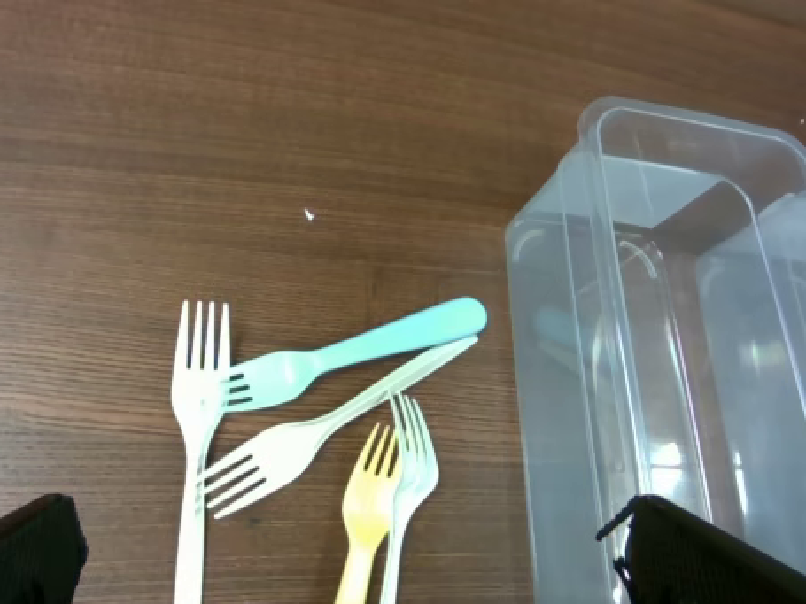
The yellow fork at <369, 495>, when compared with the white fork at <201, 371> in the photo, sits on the right.
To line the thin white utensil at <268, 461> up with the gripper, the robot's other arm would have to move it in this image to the right.
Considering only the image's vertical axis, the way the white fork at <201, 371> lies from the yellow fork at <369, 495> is up.
